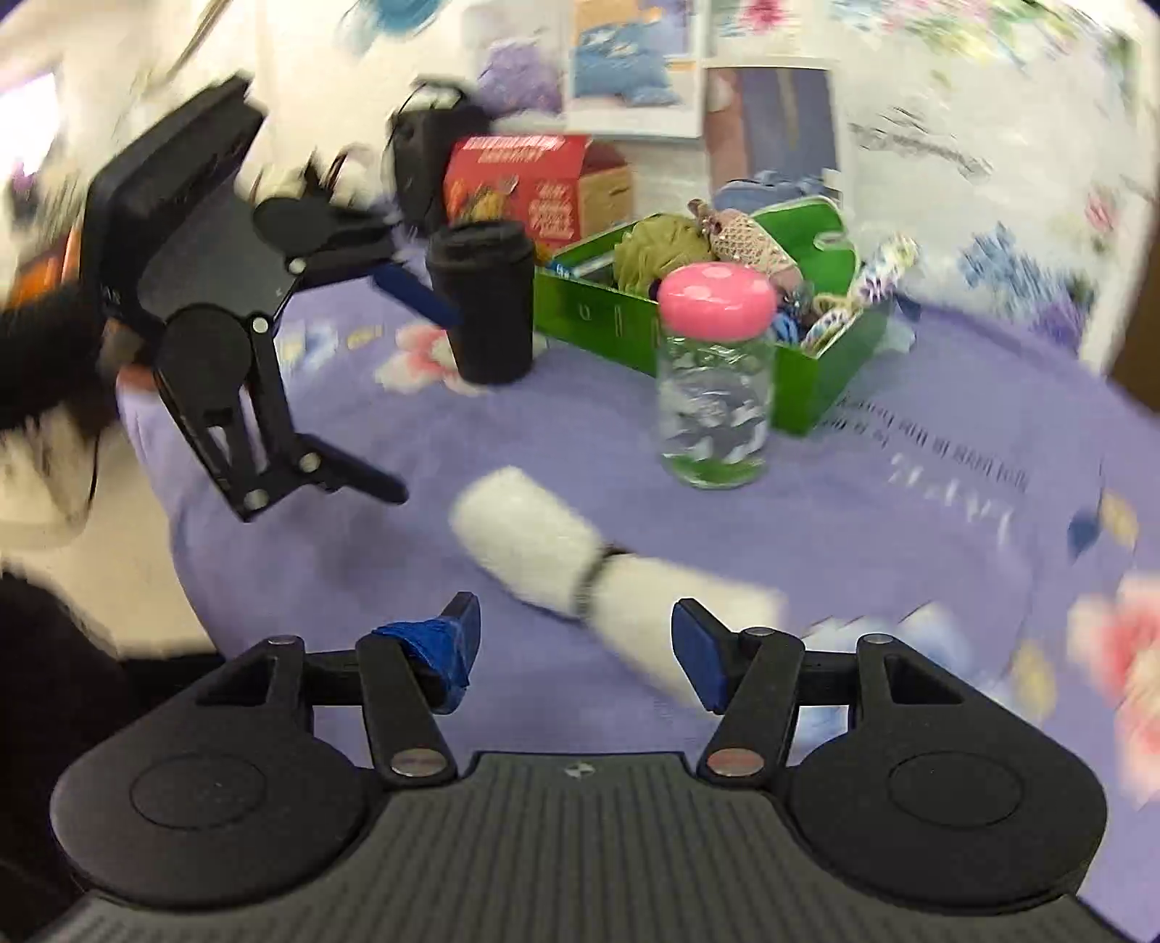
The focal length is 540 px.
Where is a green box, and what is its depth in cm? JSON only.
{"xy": [610, 322], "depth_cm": 41.6}
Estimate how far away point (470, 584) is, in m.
0.273
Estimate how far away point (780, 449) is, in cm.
34.1
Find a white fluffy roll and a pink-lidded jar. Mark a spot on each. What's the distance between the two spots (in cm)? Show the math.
White fluffy roll: at (513, 525), depth ~ 25.3 cm
Pink-lidded jar: at (715, 358), depth ~ 26.9 cm
Gap across the image ~ 13.1 cm
Depth gap = 26.9 - 25.3 = 1.6 cm
Distance = sqrt(gap across the image**2 + depth gap**2) = sqrt(13.1**2 + 1.6**2) = 13.2 cm
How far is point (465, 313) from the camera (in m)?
0.375
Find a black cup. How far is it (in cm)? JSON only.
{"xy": [481, 266], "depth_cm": 35.1}
